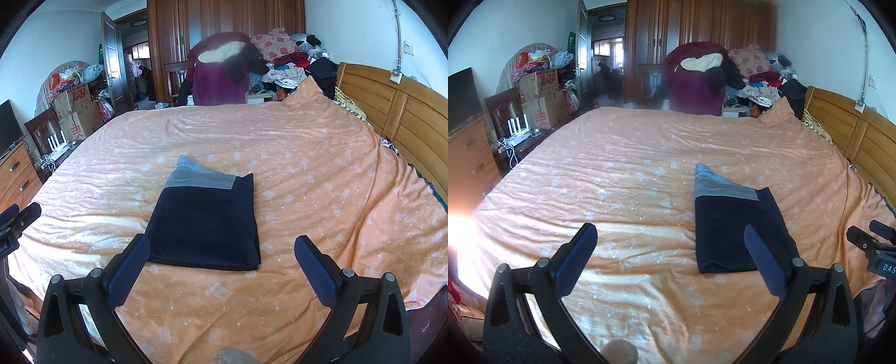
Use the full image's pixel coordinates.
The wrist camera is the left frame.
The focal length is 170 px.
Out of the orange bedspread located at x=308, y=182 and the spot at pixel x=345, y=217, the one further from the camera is the orange bedspread located at x=308, y=182.
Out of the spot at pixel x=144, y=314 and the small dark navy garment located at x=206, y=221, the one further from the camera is the small dark navy garment located at x=206, y=221.
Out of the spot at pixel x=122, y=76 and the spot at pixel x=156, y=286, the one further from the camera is the spot at pixel x=122, y=76.
